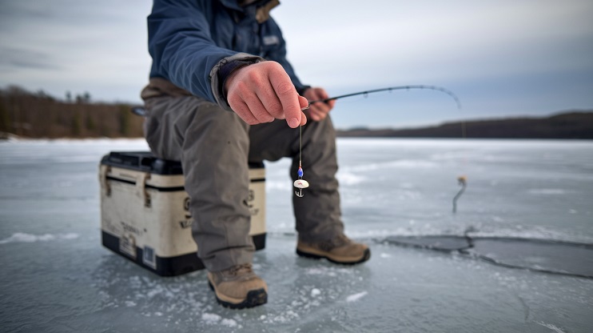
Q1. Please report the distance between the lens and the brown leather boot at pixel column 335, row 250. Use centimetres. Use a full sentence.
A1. The depth of the brown leather boot at pixel column 335, row 250 is 168 centimetres.

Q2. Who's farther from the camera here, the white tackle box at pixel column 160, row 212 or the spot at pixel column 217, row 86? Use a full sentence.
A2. When the white tackle box at pixel column 160, row 212 and the spot at pixel column 217, row 86 are compared by camera distance, the farther is the white tackle box at pixel column 160, row 212.

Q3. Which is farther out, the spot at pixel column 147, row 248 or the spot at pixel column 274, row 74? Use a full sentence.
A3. Between the spot at pixel column 274, row 74 and the spot at pixel column 147, row 248, the one that lies farther from the camera is the spot at pixel column 147, row 248.

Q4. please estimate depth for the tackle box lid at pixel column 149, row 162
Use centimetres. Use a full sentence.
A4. The scene depth at the tackle box lid at pixel column 149, row 162 is 154 centimetres.

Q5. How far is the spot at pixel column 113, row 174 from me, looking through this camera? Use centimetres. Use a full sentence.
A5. The spot at pixel column 113, row 174 is at a depth of 175 centimetres.

